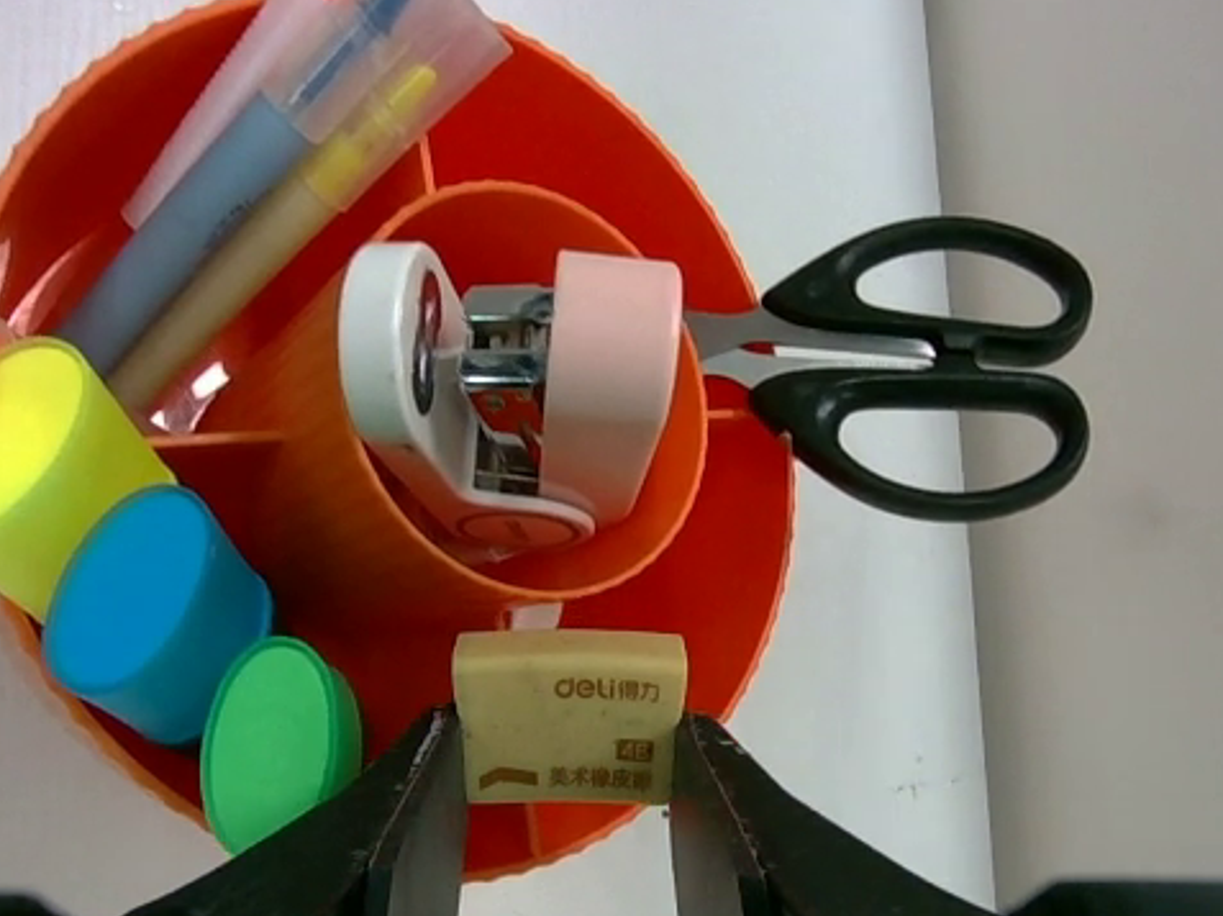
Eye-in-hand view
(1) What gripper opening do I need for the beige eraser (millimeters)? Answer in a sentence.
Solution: Side to side, the width of the beige eraser is about 29 mm.
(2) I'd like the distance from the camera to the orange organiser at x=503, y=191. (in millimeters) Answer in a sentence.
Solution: Seen from the camera, the orange organiser at x=503, y=191 lies at a depth of 146 mm.
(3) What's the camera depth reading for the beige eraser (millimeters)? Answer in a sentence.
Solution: The beige eraser has a depth from the camera of 134 mm.
